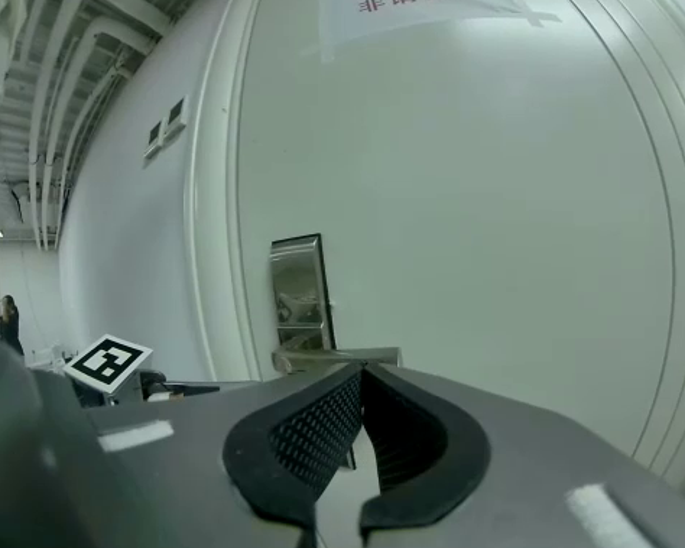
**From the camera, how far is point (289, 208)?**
~0.254 m

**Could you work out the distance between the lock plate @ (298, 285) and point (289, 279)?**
~0.014 m

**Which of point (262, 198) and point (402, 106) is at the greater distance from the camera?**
point (262, 198)

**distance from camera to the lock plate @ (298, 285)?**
~0.248 m

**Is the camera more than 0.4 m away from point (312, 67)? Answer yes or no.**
no

